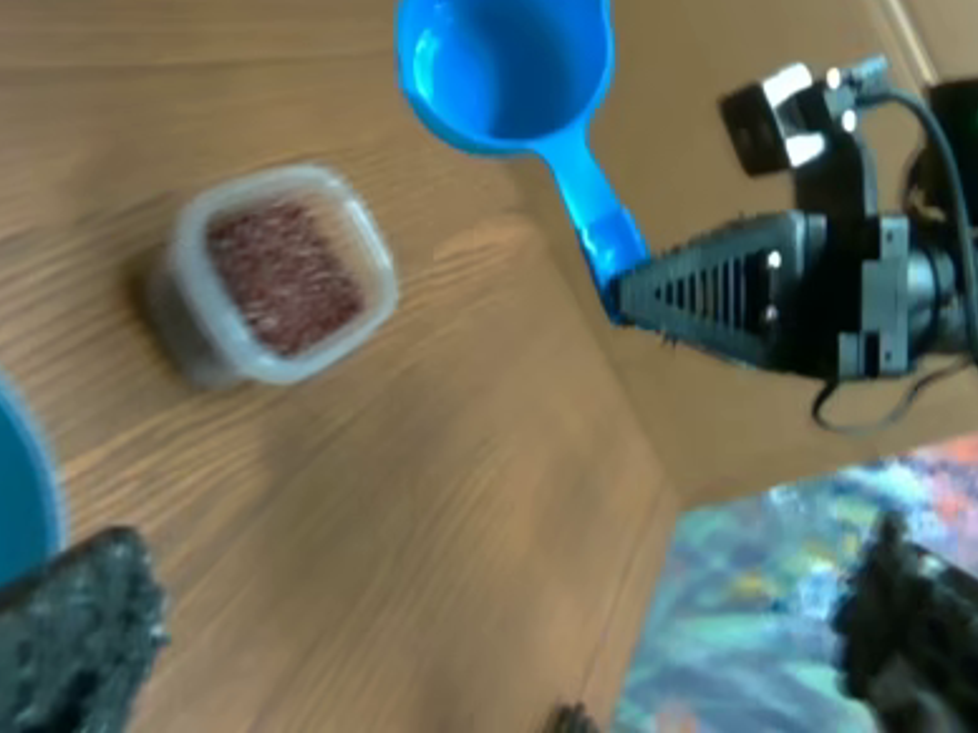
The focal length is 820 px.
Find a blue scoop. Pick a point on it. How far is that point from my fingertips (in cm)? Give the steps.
Where the fingertips would meet: at (508, 571), depth ~ 9.5 cm
Blue scoop: at (505, 39), depth ~ 35.9 cm
Forward = object depth - fingertip depth = 35.9 - 9.5 = 26.4 cm
Right of the fingertips ~ -0.4 cm
Down from the fingertips ~ -14.0 cm
Distance = sqrt(forward**2 + right**2 + down**2) = sqrt(26.4**2 + (-0.4)**2 + (-14.0)**2) = 29.9 cm
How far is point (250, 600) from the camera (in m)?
0.456
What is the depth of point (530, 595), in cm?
67.7
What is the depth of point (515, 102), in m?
0.358
